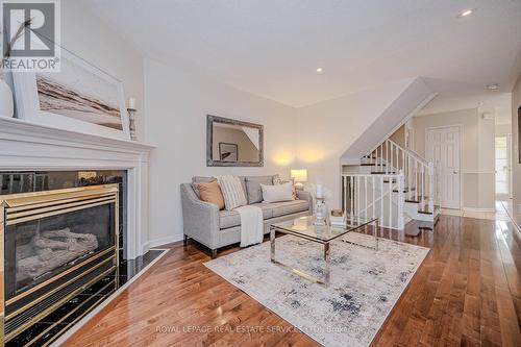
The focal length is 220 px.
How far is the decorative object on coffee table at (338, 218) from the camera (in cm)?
244.7
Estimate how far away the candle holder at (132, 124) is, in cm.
237.9
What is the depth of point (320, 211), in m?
2.381
